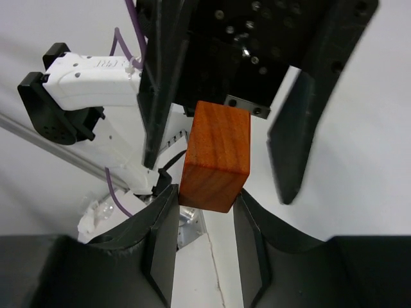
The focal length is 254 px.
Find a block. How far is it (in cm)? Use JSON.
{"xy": [217, 157], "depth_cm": 11.4}
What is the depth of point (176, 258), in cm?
60.3
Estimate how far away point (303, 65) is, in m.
0.151
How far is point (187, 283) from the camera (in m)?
0.544
